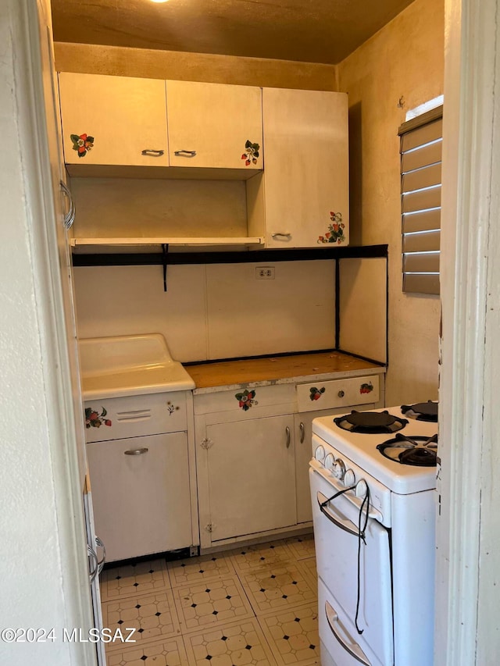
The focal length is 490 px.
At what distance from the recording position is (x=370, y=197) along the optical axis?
2533 mm

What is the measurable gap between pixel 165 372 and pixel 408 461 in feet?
4.76

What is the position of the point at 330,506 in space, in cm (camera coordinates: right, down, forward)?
(24, 52, 146)

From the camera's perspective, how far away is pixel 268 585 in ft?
7.08

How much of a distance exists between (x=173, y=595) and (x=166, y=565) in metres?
0.23

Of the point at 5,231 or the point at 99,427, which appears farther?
the point at 99,427

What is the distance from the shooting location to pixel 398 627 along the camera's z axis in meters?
1.21

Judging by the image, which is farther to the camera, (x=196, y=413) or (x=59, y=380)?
(x=196, y=413)

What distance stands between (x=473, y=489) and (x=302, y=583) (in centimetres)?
147

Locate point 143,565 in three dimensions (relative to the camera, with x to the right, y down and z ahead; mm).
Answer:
(-511, 1116, 2350)

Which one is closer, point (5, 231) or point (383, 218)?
point (5, 231)

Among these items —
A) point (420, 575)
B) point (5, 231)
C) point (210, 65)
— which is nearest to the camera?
point (5, 231)

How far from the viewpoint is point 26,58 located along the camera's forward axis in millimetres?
635

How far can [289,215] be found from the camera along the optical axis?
2.41 m

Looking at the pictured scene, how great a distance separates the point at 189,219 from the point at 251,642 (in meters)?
1.95

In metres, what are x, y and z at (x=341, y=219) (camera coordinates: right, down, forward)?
(0.47, -0.58, 2.51)

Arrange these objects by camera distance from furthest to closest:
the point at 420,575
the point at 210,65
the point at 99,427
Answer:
the point at 210,65
the point at 99,427
the point at 420,575

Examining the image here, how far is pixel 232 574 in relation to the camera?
2.25m

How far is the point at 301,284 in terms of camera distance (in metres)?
2.87

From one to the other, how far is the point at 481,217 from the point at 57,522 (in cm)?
85

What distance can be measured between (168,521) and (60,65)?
2.20 meters

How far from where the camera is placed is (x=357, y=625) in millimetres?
1379

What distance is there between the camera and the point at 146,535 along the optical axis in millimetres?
2242
